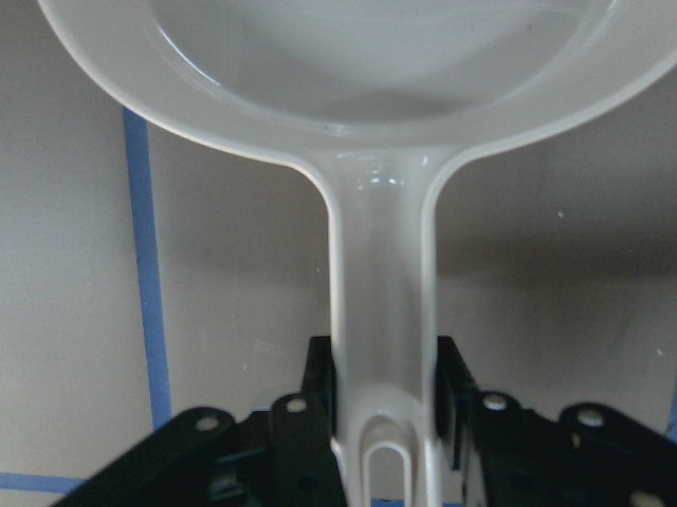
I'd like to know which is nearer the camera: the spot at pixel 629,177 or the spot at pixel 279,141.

the spot at pixel 279,141

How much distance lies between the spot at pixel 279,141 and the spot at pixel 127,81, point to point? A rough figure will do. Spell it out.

fifty millimetres

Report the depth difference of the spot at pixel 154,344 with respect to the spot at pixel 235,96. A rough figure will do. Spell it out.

forty-four millimetres

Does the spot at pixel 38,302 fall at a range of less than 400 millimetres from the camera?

yes

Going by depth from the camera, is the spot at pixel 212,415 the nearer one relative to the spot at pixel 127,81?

yes

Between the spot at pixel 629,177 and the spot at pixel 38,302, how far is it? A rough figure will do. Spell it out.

two hundred sixty-two millimetres

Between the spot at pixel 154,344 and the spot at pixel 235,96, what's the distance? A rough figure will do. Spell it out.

one hundred twenty millimetres

